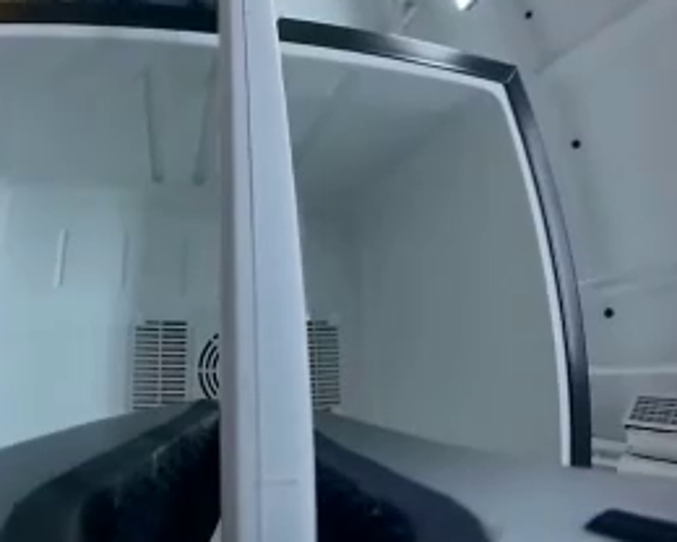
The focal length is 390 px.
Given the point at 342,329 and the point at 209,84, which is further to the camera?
the point at 342,329

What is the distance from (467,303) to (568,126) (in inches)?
109.26

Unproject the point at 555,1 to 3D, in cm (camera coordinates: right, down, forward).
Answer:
(164.7, -179.3, 237.4)

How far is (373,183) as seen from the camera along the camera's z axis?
380 millimetres

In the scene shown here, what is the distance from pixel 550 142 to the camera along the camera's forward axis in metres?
2.581

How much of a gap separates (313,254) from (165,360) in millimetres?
181

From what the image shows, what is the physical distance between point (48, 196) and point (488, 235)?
14.79 inches

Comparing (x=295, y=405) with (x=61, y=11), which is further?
(x=61, y=11)

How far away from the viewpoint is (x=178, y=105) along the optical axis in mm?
227

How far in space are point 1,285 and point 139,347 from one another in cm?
14.2

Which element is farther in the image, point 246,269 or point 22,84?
point 22,84

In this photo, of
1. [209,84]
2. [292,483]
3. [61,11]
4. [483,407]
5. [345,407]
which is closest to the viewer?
[292,483]

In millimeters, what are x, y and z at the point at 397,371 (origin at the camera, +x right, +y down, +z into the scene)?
(54, 90, 365)

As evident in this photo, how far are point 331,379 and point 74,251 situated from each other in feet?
0.912

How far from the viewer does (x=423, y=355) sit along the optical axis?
33.6 centimetres

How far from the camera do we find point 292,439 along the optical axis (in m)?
0.081

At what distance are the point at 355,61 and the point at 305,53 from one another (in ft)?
0.102

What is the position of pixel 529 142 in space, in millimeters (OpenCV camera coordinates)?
(135, -84, 264)

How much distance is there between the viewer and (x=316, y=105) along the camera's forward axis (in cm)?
25.0

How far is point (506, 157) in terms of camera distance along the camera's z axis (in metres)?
0.262

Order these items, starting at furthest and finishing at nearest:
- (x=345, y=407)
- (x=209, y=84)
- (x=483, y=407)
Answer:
(x=345, y=407)
(x=483, y=407)
(x=209, y=84)

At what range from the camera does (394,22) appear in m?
3.605

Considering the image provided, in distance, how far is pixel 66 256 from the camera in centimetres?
30.1
